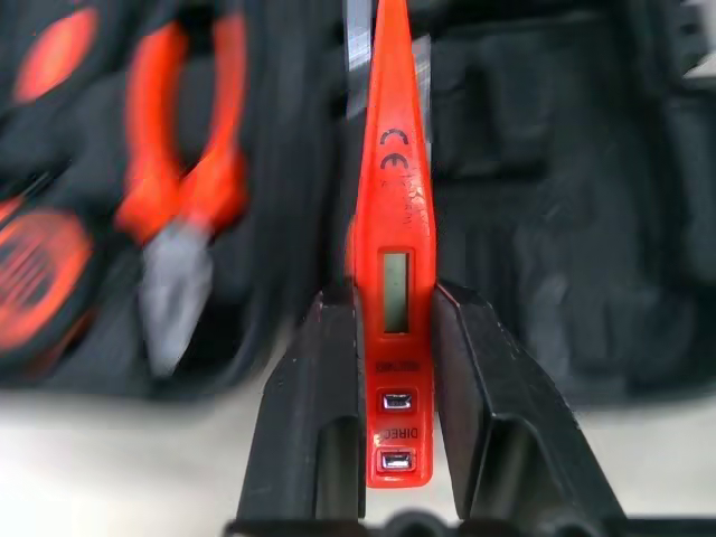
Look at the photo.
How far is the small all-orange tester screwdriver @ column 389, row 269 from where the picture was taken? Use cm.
8.9
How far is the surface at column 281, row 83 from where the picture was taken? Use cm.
16.6
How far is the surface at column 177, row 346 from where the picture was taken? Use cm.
15.1
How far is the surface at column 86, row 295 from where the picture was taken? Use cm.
16.0
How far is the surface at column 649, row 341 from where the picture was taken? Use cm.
13.8
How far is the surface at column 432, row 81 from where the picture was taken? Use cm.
16.2
